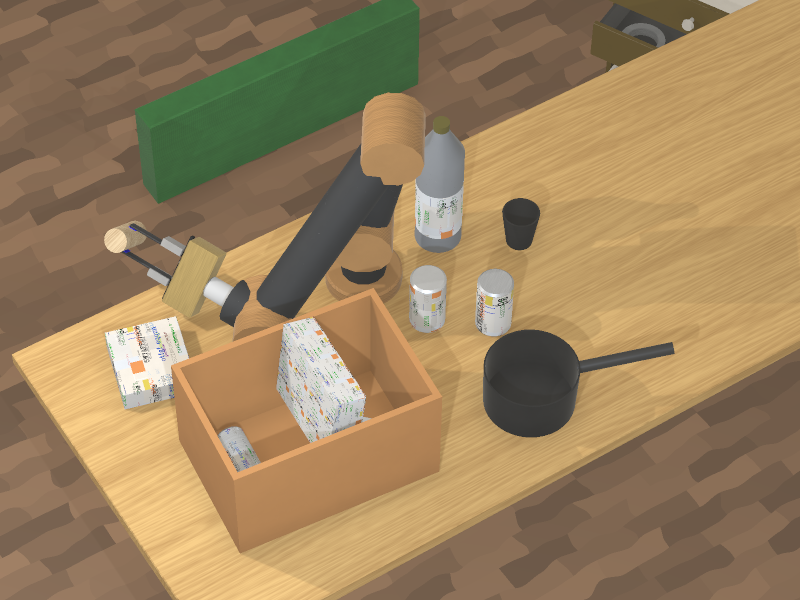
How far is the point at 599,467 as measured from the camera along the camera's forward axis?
16.713 feet

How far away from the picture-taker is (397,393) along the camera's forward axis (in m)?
4.09

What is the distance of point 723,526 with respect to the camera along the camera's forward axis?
5001 millimetres

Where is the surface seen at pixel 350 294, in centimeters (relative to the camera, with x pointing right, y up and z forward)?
(-9.0, 1.0, 426.7)

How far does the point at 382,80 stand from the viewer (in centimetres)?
571.2

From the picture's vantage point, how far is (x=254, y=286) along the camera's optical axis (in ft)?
13.73

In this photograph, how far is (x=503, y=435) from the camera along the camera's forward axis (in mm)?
4115

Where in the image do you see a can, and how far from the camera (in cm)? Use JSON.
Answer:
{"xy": [427, 298], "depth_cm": 417.3}

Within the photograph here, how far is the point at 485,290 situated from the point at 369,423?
42.7 centimetres

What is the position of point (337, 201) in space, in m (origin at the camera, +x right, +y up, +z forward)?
(-0.108, 0.171, 4.052)

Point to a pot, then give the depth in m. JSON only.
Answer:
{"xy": [542, 380], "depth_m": 4.186}

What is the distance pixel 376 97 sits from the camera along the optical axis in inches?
158.75

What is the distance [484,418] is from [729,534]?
105.6 centimetres

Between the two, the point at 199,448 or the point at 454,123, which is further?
the point at 454,123

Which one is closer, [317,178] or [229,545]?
[229,545]

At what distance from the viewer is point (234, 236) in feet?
18.03

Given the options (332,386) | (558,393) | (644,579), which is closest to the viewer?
(332,386)

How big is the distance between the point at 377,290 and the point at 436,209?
0.18 metres

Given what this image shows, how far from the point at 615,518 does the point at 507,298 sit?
100.0 centimetres
